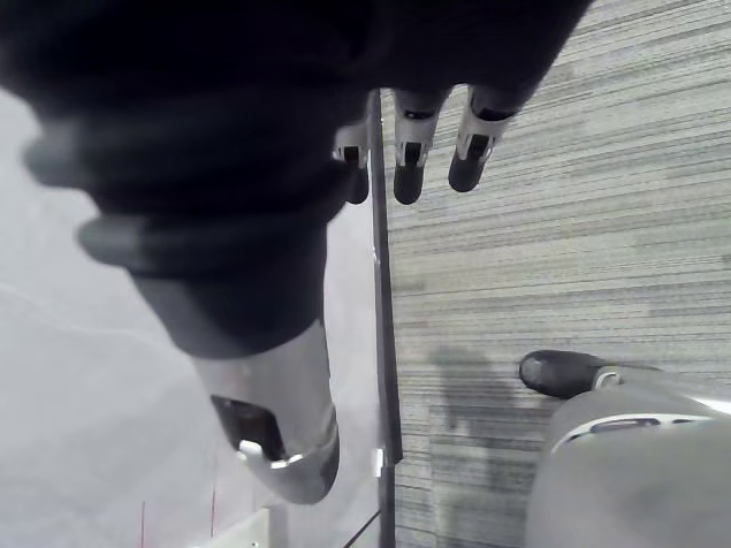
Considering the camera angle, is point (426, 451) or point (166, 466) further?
point (426, 451)

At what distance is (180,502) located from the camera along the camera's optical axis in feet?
0.797

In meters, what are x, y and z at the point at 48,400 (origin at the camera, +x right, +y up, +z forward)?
(-0.171, -0.068, 0.180)

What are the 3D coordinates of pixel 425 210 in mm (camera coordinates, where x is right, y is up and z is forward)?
(118, 127, 691)

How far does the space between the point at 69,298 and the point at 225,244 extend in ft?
0.703

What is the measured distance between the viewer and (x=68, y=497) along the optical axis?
0.181 meters

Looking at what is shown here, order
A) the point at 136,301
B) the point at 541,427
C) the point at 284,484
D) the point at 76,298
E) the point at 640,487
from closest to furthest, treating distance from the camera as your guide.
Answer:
the point at 284,484
the point at 640,487
the point at 76,298
the point at 136,301
the point at 541,427

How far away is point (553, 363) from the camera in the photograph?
21.40 inches

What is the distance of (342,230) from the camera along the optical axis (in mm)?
541

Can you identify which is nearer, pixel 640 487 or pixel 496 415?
pixel 640 487

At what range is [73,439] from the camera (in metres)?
0.188

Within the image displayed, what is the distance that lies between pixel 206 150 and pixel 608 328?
0.630 meters

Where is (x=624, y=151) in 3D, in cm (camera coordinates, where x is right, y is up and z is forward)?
(42.1, 19.9, 57.7)

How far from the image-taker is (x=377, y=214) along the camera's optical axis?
0.688 meters

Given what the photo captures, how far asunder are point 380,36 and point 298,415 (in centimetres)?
6.6

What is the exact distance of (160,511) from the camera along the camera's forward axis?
0.229 m

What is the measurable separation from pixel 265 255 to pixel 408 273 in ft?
2.077

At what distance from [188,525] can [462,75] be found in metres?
0.322

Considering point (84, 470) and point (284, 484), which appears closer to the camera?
point (284, 484)

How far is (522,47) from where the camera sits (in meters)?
0.065

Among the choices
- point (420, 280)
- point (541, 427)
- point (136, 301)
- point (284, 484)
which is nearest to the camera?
point (284, 484)

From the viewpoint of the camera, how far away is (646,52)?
59.6cm

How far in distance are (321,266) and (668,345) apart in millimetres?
628
